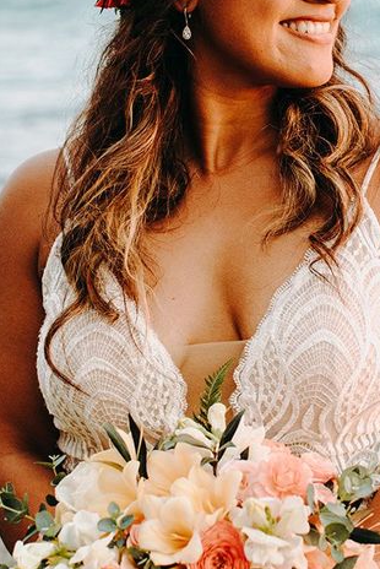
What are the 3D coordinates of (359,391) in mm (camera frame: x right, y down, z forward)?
(353, 222, 2847)

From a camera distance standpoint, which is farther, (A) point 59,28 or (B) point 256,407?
(A) point 59,28

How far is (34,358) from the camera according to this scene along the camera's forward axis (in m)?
3.26

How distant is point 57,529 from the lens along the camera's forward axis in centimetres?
231

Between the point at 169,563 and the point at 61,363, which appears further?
the point at 61,363

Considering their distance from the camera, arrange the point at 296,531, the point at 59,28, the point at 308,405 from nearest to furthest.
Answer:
the point at 296,531, the point at 308,405, the point at 59,28

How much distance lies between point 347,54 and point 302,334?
0.84m

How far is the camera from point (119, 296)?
9.96ft

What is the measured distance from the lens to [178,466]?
231 centimetres

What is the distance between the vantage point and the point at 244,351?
2.92 meters

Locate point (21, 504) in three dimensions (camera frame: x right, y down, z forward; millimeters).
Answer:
(-326, 424, 2692)

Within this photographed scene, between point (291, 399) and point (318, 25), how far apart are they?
81cm

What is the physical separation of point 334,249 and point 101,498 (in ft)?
2.73

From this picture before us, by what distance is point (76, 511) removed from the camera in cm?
233

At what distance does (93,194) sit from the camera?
3146 millimetres

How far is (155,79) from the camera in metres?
3.30

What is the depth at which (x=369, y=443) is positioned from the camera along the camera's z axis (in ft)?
9.64

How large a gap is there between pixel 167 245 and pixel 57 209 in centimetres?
28

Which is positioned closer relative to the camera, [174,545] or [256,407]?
[174,545]

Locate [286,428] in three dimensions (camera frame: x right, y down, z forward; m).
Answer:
(0.20, 0.30, 2.90)

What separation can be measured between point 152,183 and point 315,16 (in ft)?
1.86

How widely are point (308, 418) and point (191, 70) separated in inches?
36.2

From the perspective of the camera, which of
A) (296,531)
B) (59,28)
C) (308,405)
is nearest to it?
(296,531)
